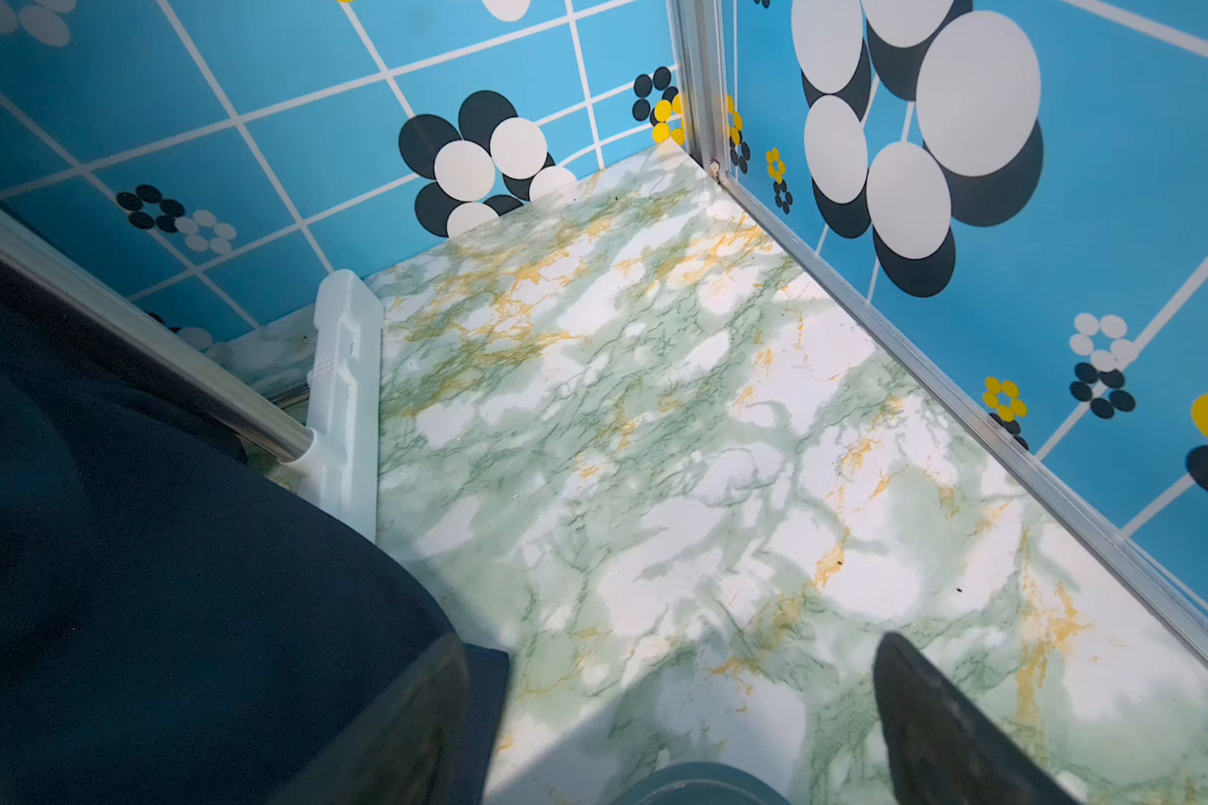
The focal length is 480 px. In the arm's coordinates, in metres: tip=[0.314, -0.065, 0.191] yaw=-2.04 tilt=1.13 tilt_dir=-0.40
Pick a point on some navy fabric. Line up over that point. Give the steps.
Navy fabric: at (131, 563)
Going straight down, the gripper lands at: (714, 735)
Offset right in the picture ≈ -0.209 m
Offset up in the picture ≈ 0.042 m
Picture right, in the arm's axes = (cos(yaw), sin(yaw)) = (cos(-2.04), sin(-2.04)) = (-0.452, -0.892)
Picture up, in the arm's axes = (-sin(yaw), cos(yaw)) = (0.892, -0.452)
Move = offset right · picture right + offset up · picture up = -0.209 · (-0.452, -0.892) + 0.042 · (0.892, -0.452) = (0.132, 0.167) m
Target = tip + move = (0.314, -0.065) + (0.132, 0.167) = (0.446, 0.102) m
Distance to move = √(0.132² + 0.167²) = 0.213 m
Lined up before moving (within 0.02 m)? 0.213 ≥ 0.02, so no
